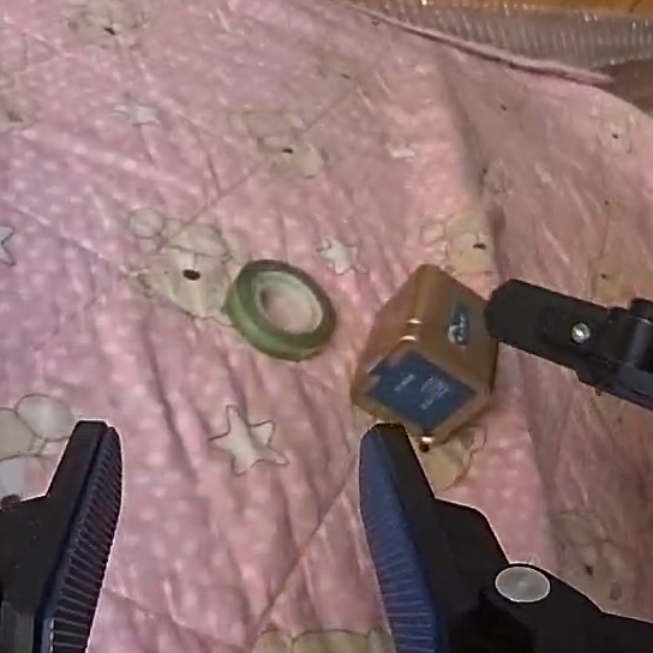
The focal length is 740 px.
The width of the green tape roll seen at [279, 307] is 1.8 inches.
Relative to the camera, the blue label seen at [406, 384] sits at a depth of 11.5 inches.
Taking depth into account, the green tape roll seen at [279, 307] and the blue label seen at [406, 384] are 2.5 inches apart.
